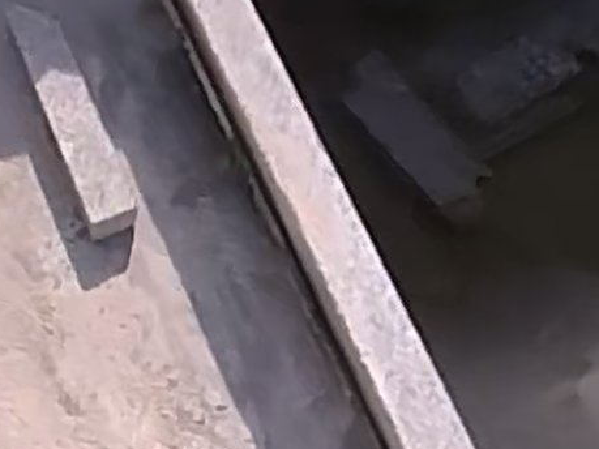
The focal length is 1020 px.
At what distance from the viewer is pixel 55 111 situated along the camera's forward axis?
0.359 meters

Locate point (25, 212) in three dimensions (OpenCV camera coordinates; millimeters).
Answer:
(-101, -4, 366)

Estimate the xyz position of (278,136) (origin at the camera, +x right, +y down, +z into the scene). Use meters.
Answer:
(-0.008, -0.027, 0.324)

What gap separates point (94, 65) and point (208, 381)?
0.426 feet

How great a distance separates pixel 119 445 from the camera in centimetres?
34.5

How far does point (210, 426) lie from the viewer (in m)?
0.351

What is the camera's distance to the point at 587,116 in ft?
5.679

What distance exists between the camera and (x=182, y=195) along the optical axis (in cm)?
37.9

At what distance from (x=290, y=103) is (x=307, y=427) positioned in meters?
0.112

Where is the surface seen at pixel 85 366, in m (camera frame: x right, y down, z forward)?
(-0.075, 0.050, 0.351)

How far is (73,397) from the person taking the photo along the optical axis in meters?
0.347

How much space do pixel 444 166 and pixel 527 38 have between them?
1.130ft

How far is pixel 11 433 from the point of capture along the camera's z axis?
339 millimetres

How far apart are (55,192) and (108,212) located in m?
0.031

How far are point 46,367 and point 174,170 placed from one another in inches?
3.45

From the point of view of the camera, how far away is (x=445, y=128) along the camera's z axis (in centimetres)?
157.4

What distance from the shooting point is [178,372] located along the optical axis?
0.355 meters
